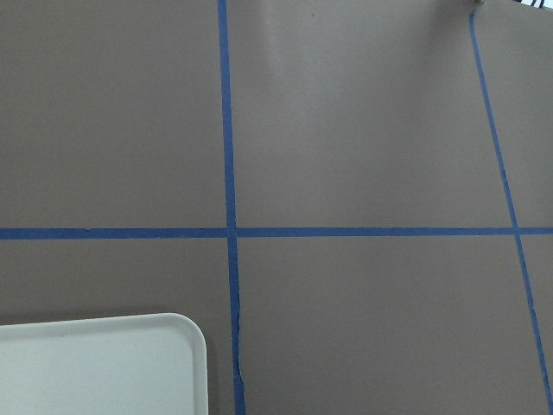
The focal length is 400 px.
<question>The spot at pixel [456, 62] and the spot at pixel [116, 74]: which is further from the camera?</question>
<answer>the spot at pixel [456, 62]</answer>
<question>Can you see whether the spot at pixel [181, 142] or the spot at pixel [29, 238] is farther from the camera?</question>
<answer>the spot at pixel [181, 142]</answer>
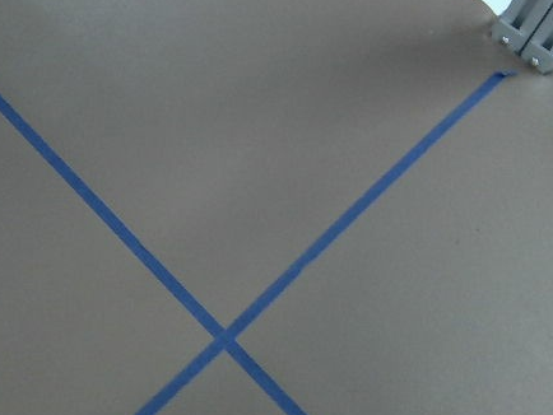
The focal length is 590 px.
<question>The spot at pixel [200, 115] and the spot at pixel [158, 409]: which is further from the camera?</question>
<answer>the spot at pixel [200, 115]</answer>
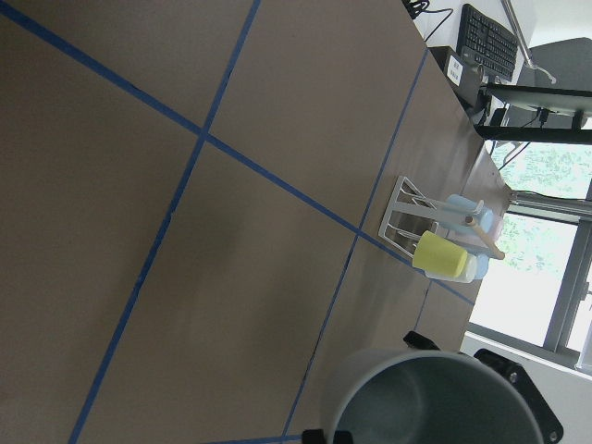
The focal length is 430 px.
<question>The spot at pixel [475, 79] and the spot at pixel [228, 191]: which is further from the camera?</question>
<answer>the spot at pixel [475, 79]</answer>
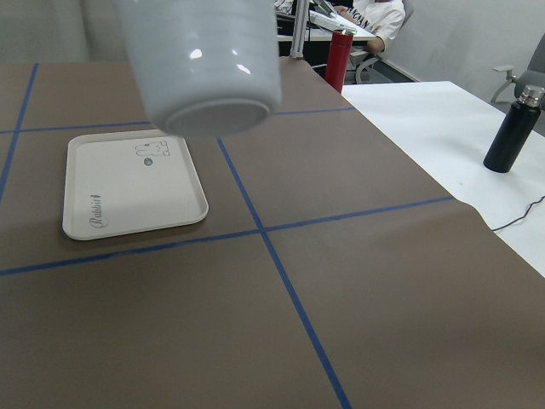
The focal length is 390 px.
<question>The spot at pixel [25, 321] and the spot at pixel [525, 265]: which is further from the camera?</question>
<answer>the spot at pixel [525, 265]</answer>
